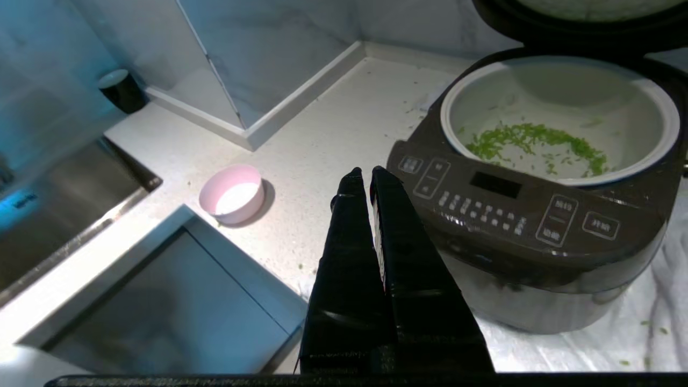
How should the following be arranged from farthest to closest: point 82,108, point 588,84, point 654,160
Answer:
point 82,108 → point 588,84 → point 654,160

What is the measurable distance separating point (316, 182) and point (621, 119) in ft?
1.50

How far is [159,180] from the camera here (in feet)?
2.51

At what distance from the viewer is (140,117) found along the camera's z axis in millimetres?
951

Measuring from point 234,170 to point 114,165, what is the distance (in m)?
0.58

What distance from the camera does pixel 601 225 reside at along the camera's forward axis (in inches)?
10.29

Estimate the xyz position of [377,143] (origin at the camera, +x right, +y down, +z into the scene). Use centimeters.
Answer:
(6.2, -10.4, 67.8)

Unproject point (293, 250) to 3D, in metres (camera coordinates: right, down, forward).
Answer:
(-0.084, 0.085, 0.556)

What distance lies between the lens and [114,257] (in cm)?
62.7

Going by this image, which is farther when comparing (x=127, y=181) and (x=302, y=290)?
(x=127, y=181)

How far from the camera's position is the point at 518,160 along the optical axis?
1.568 feet

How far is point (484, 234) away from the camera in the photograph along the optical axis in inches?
11.24

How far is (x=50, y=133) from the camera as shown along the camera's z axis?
3.109ft

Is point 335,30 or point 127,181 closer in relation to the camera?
point 335,30

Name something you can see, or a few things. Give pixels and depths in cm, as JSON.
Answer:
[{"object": "bowl", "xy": [231, 194], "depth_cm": 66.6}]

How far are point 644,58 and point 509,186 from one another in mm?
300

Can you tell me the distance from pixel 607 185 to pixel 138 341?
34.48 inches

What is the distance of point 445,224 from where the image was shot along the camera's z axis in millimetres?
303
